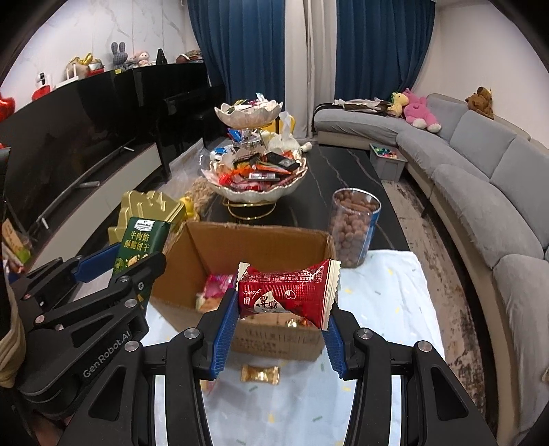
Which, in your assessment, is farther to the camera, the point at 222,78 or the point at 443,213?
the point at 222,78

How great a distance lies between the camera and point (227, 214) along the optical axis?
593 millimetres

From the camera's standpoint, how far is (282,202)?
2.062 feet

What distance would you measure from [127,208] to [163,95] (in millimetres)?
1912

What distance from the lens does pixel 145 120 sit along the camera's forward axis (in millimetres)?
1330

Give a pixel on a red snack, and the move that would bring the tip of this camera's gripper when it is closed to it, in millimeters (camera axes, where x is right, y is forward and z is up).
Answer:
(287, 295), offset (3, -28, 7)

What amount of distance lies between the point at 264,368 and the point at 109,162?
69.86 inches

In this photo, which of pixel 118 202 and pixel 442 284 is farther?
pixel 118 202

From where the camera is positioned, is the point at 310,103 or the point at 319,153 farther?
the point at 310,103

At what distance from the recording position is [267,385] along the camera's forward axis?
10.58 inches

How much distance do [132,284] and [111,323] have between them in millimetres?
40

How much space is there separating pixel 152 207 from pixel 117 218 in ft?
3.753

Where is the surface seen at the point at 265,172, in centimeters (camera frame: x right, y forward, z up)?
(-3.0, 51.4, 16.0)

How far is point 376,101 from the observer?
1.710 m

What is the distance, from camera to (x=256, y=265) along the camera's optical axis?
0.368 meters

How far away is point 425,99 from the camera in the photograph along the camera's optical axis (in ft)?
5.559

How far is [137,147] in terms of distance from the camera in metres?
1.380

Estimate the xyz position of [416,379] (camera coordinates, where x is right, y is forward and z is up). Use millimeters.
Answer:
(50, 51, -52)
